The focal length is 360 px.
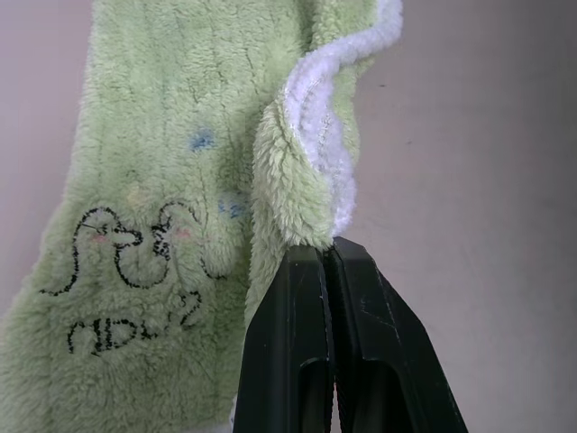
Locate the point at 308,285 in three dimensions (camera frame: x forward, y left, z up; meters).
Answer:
(0.072, -0.004, -0.014)

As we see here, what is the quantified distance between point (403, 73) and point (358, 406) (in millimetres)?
106

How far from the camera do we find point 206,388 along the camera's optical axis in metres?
0.105

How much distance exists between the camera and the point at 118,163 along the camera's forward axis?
12.3cm

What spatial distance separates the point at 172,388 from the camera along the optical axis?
0.343 ft

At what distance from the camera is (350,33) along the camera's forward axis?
116 mm

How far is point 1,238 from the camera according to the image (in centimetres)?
13.5

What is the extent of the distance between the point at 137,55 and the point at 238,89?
44mm

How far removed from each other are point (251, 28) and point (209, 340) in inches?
4.48

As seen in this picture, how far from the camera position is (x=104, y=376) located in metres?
0.101

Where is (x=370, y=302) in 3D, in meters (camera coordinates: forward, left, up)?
(0.067, -0.015, -0.016)

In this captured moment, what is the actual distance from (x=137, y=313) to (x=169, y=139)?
0.060 m

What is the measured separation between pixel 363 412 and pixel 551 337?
78 mm

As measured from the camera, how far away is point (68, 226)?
0.112m

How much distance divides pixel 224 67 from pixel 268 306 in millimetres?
99

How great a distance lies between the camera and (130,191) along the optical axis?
0.389ft

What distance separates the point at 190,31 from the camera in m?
0.137

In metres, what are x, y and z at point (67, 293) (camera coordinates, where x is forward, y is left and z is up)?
(0.104, 0.065, -0.022)
